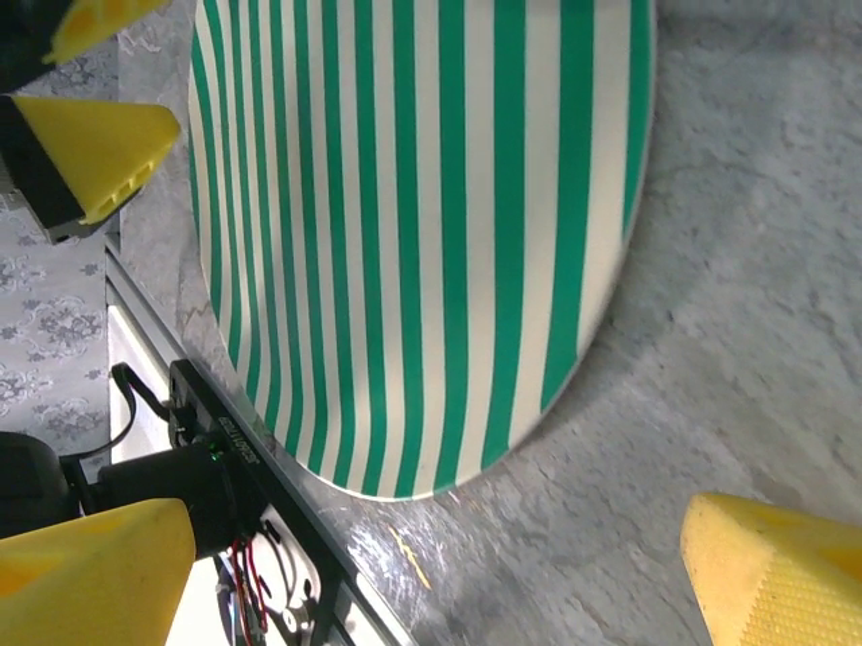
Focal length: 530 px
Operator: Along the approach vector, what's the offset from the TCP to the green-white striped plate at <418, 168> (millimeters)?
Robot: approximately 92 millimeters
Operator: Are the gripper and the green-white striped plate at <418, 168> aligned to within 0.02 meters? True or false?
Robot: false
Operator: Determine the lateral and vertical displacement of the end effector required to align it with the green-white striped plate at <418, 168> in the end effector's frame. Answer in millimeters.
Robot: 5 millimeters to the left and 47 millimeters up
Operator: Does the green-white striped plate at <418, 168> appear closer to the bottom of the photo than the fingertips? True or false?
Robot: false
